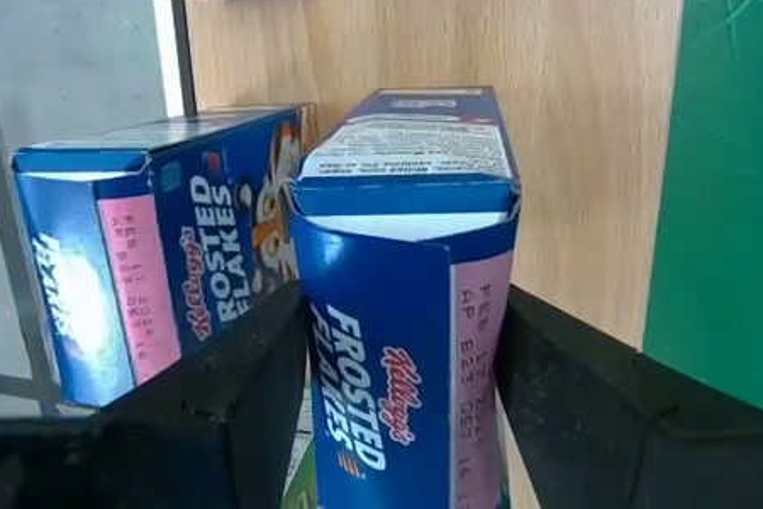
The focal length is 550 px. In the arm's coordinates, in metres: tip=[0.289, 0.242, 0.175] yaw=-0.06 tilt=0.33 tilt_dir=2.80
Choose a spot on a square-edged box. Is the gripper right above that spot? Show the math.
Square-edged box: at (406, 265)
Going straight down, the gripper lands at: (399, 304)
Offset right in the picture ≈ 0.006 m
Offset up in the picture ≈ 0.016 m
Picture right, in the arm's axes = (cos(yaw), sin(yaw)) = (cos(-0.06), sin(-0.06)) = (0.998, -0.060)
Picture up, in the arm's axes = (-sin(yaw), cos(yaw)) = (0.060, 0.998)
Move = offset right × picture right + offset up × picture up = 0.006 × (0.998, -0.060) + 0.016 × (0.060, 0.998) = (0.007, 0.016) m
Goal = tip + move = (0.289, 0.242) + (0.007, 0.016) = (0.296, 0.258) m
Length of the move = √(0.007² + 0.016²) = 0.017 m
Lined up (within 0.02 m)? 0.017 < 0.02, so yes
